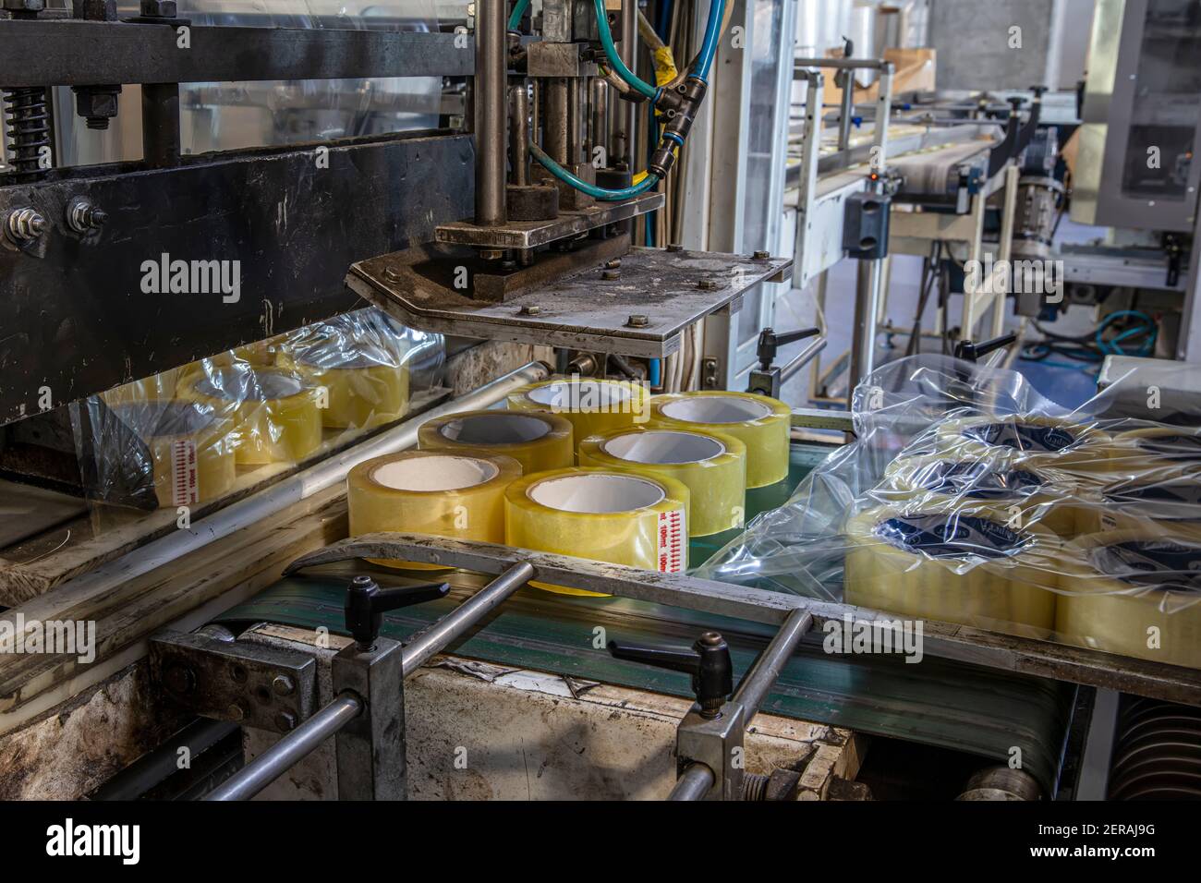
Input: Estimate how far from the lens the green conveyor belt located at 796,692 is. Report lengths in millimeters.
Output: 819
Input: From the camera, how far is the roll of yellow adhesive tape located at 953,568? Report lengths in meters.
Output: 0.844
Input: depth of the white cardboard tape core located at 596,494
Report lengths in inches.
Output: 38.6
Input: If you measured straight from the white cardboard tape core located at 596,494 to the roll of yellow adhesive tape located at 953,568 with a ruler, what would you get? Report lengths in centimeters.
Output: 22.5
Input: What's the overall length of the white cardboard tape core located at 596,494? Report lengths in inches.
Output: 3.1
